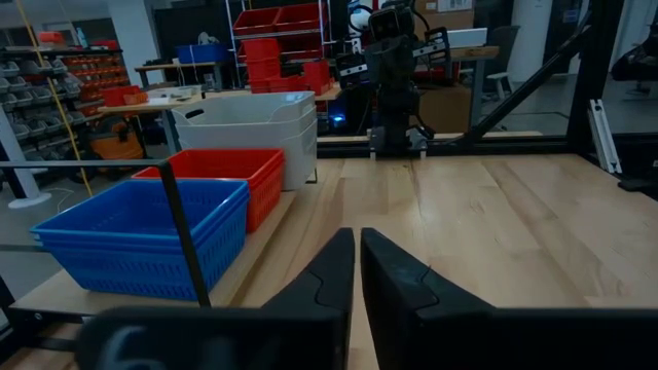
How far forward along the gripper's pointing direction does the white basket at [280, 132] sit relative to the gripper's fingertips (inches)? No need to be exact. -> Approximately 14 in.
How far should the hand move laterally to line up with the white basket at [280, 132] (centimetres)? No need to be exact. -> Left by 8 cm.
